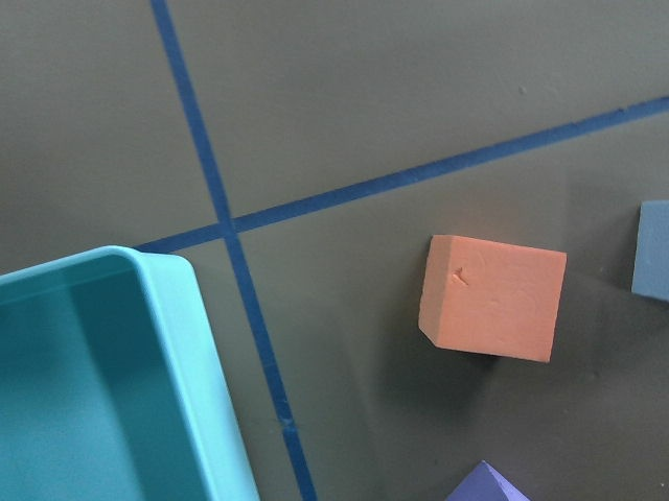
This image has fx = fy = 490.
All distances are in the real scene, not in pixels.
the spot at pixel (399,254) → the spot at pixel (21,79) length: 263 mm
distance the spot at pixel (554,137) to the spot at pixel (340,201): 145 mm
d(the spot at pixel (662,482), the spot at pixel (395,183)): 275 mm
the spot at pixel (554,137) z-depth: 314 mm
